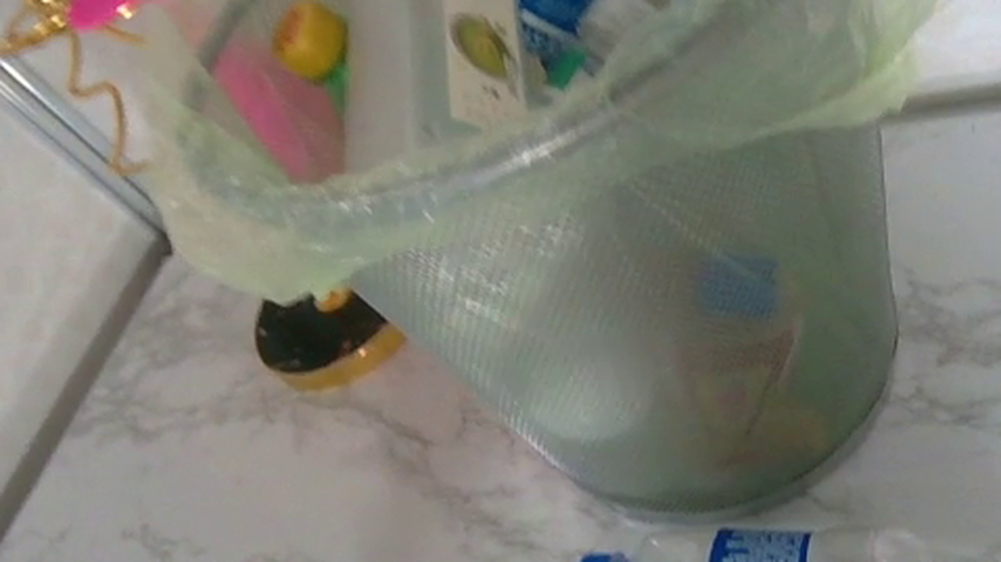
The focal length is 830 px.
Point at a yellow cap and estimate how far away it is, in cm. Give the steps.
Location: (312, 34)
Opposite edges: (290, 69), (331, 12)
Apparent size = √((331 - 290)² + (69 - 12)²) = 70 px
Actual size ≈ 2.9 cm
Distance from the camera = focal length × actual size / apparent size = 830 × 2.9 / 70 = 34.4 cm
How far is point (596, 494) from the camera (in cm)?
44.3
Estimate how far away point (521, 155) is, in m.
0.202
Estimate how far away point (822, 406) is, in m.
0.366
